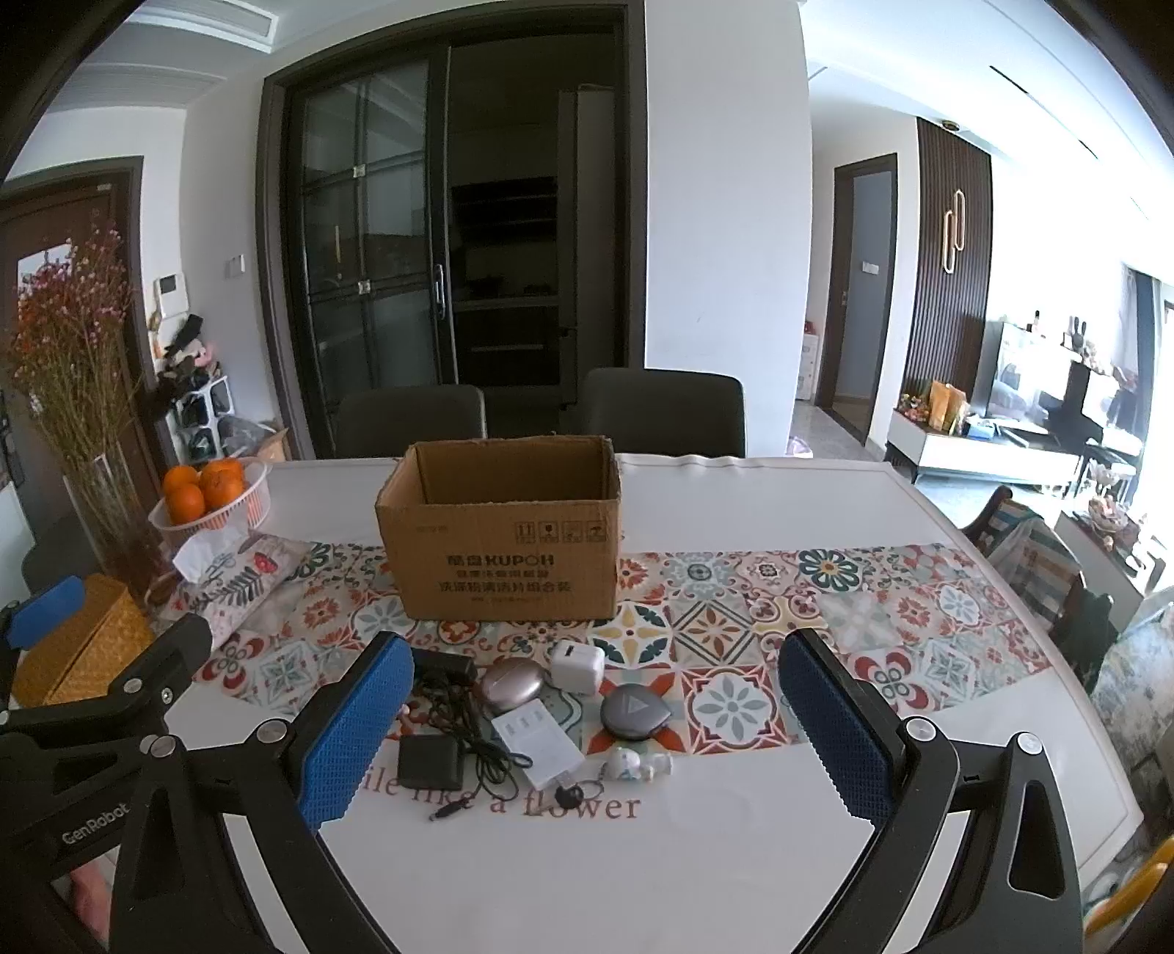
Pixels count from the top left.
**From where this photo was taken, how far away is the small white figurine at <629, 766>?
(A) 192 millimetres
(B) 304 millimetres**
B

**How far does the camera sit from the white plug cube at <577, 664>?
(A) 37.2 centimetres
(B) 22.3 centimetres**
A

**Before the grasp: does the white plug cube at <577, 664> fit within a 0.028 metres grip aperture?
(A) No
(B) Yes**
A

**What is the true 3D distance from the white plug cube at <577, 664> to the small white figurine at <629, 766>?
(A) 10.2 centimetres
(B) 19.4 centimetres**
A

